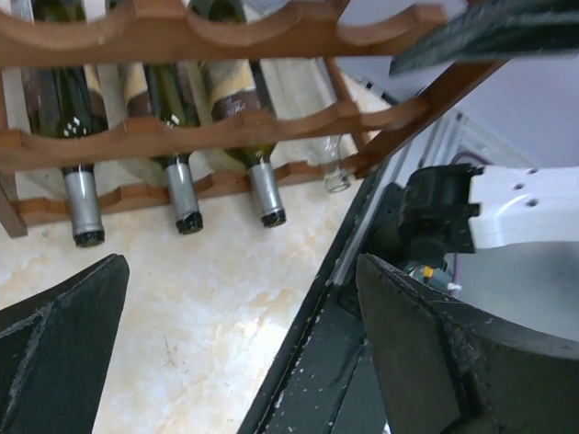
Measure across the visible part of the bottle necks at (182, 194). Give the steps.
True size ≈ 7.3 cm
Endpoints: (175, 162), (191, 231)
Apparent size = √((191 − 175)² + (231 − 162)²) = 71 px
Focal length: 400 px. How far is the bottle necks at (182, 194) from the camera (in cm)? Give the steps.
Depth = focal length × true size / apparent size = 400 × 7.3 / 71 = 41.1 cm
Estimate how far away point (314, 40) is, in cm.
25.3
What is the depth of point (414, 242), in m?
0.39
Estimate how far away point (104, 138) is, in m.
0.30
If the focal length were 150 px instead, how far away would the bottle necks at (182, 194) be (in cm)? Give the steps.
Depth = focal length × true size / apparent size = 150 × 7.3 / 71 = 15.4 cm
